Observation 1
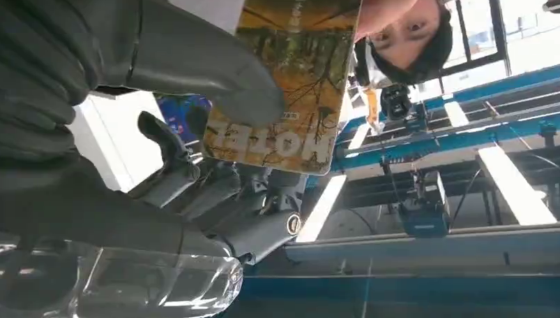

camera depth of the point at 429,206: 1.95 metres
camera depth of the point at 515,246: 1.89 metres
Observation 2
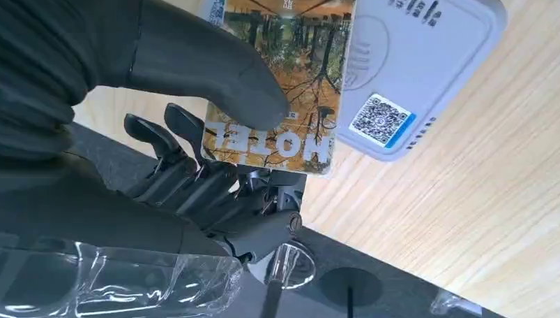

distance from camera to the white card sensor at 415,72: 0.14 metres
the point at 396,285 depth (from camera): 1.36 metres
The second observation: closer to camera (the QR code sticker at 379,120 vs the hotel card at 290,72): the hotel card
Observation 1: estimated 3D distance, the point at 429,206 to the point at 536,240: 0.64 metres
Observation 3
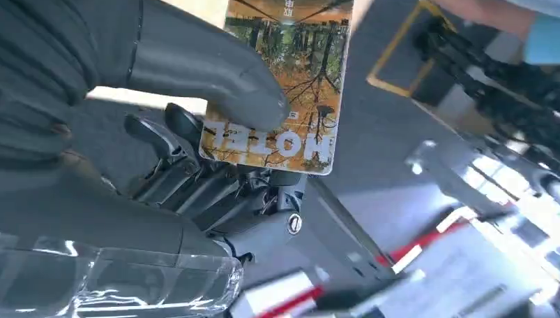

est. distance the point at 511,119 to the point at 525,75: 0.26 metres
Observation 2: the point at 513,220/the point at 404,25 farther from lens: the point at 513,220
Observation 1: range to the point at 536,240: 1.83 metres
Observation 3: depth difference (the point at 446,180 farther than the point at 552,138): 1.70 metres
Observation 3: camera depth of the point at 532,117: 1.55 metres
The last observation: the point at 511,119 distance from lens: 1.63 metres
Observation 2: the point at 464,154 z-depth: 0.18 metres
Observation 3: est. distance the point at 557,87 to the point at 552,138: 0.27 metres
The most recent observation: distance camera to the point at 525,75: 1.64 metres
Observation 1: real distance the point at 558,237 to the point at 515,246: 0.22 metres
